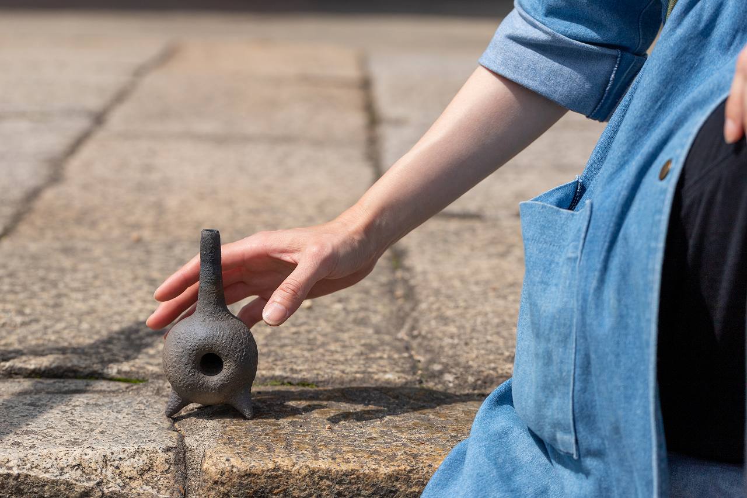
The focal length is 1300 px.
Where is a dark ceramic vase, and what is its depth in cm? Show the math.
Position in the image: (210, 345)
Endpoints: (210, 229), (210, 403)
Size in the image = 403 − 229 = 174 px
Real size ≈ 15.1 cm
Depth = focal length × real size / size in the image = 1300 × 15.1 / 174 = 112.8 cm
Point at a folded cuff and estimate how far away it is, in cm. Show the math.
Position in the image: (561, 65)
Endpoints: (491, 41), (627, 89)
Size in the image = √((627 − 491)² + (89 − 41)²) = 144 px
Real size ≈ 12.2 cm
Depth = focal length × real size / size in the image = 1300 × 12.2 / 144 = 110.1 cm
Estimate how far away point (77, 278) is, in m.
1.525
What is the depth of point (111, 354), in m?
1.316
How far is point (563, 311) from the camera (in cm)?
97.6
